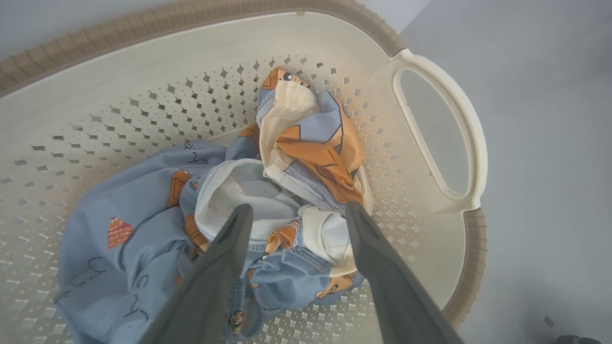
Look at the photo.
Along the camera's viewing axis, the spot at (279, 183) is 7.3 inches out.
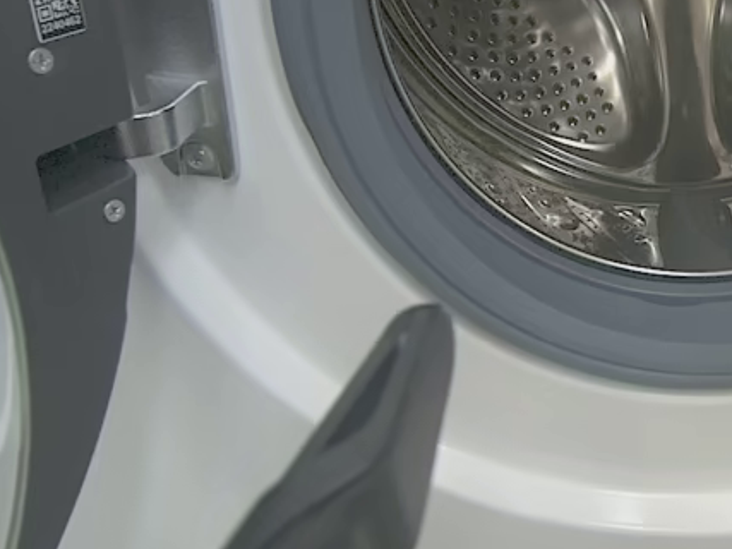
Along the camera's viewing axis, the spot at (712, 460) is 15.6 inches out.
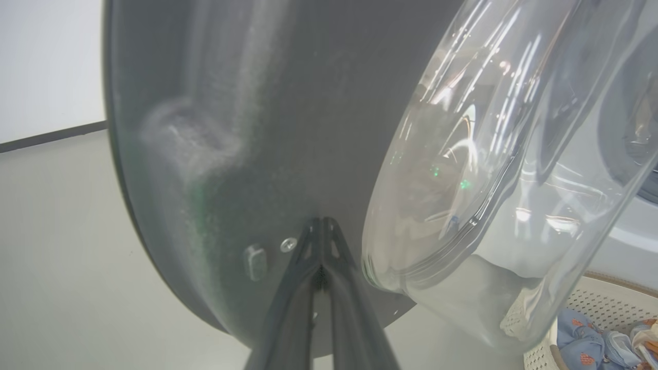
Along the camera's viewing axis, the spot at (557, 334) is 16.4 inches out.
